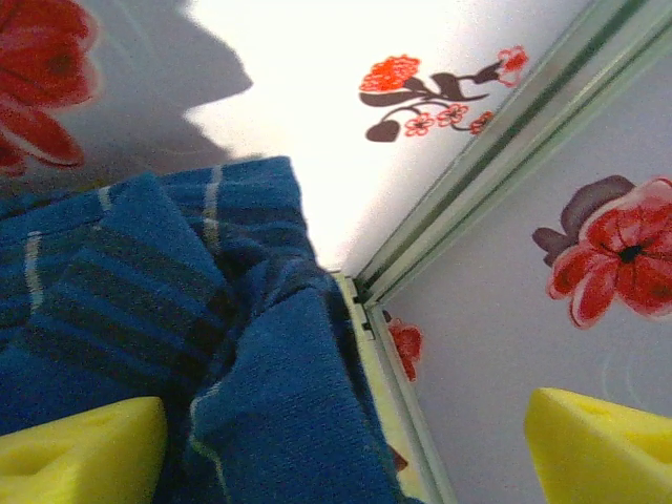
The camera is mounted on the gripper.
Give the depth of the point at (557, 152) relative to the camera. 265 mm
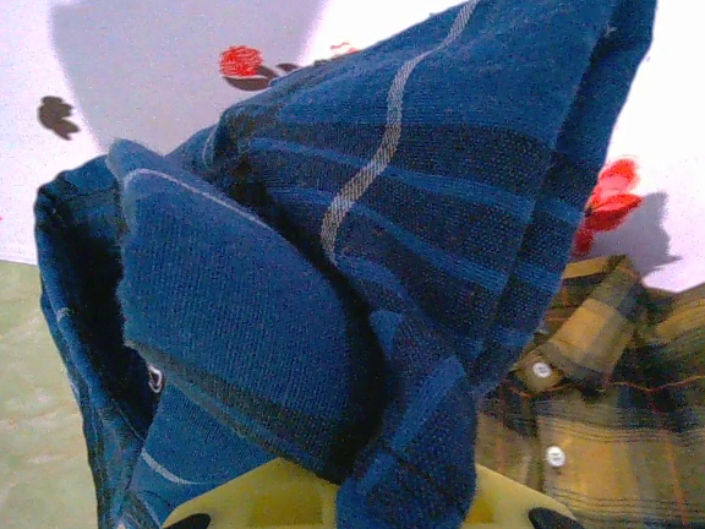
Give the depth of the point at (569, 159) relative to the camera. 72 mm
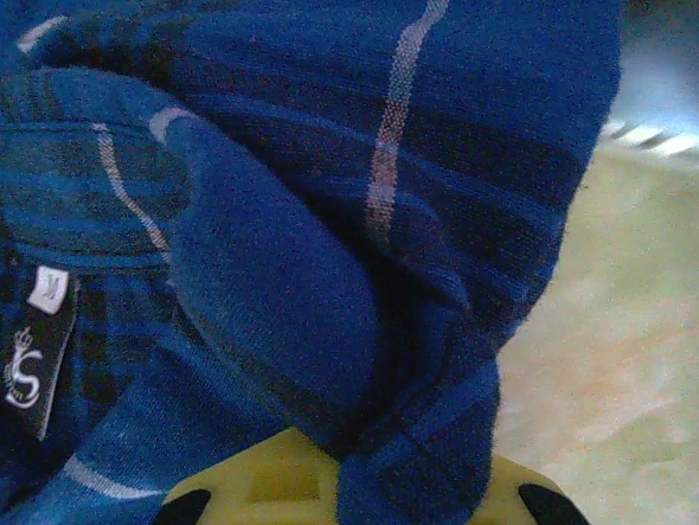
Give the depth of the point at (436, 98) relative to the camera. 67 mm
